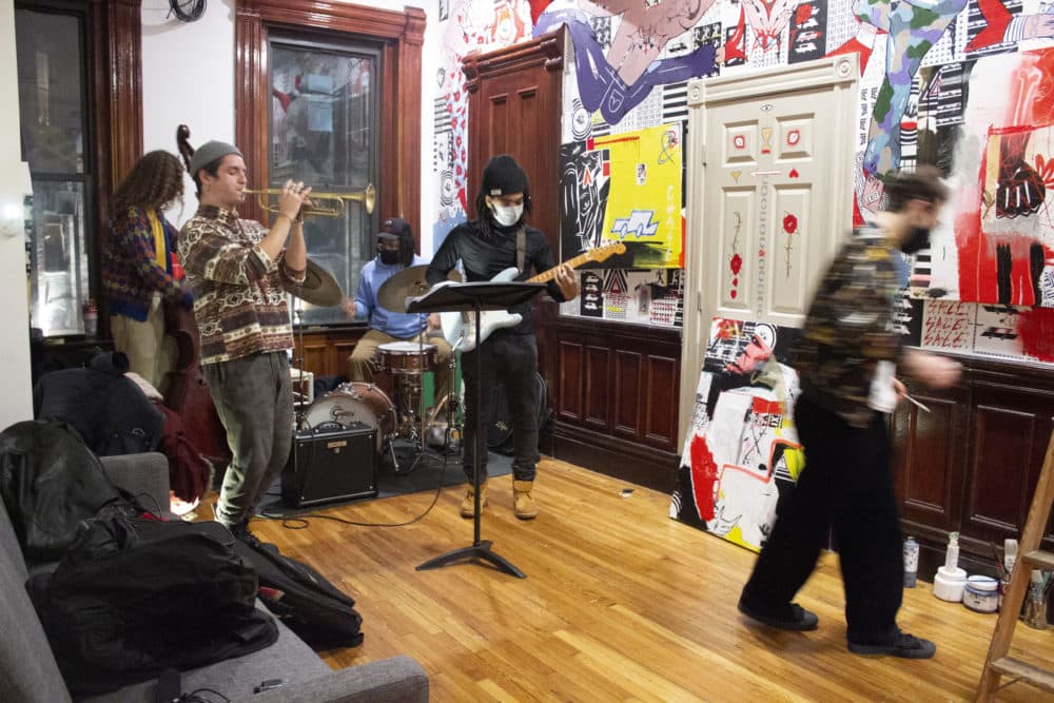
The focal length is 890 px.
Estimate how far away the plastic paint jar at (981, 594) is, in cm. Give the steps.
Edges: (981, 575), (981, 613)
Real size ≈ 14.5 cm
Apparent size = 613 − 575 = 38 px
Depth = focal length × real size ÷ apparent size = 890 × 14.5 ÷ 38 = 339.6 cm
